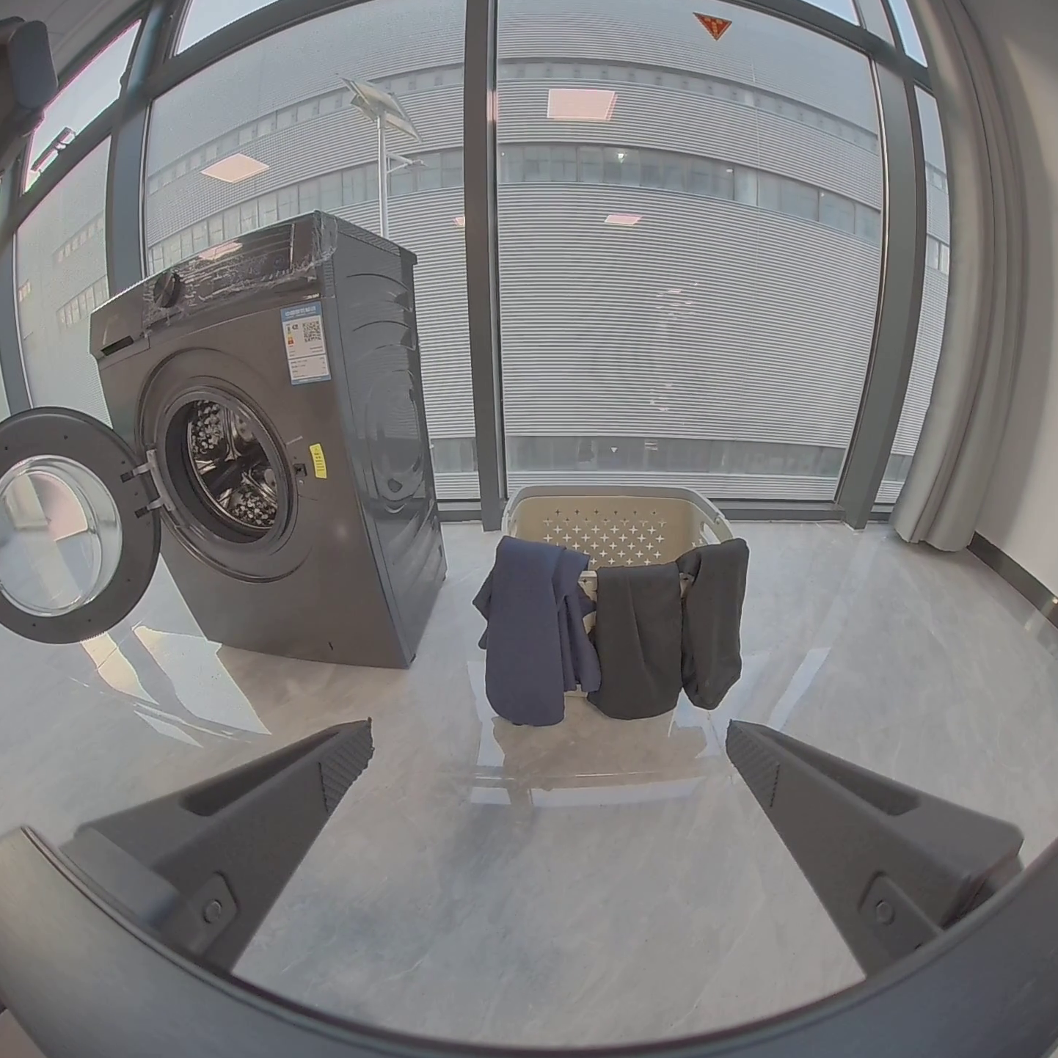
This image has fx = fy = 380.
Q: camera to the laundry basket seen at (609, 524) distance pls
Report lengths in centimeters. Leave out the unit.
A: 79.3
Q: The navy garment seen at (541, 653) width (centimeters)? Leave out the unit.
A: 16.2
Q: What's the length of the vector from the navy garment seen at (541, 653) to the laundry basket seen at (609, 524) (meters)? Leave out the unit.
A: 0.337
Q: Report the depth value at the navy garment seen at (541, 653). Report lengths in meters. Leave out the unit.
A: 0.566
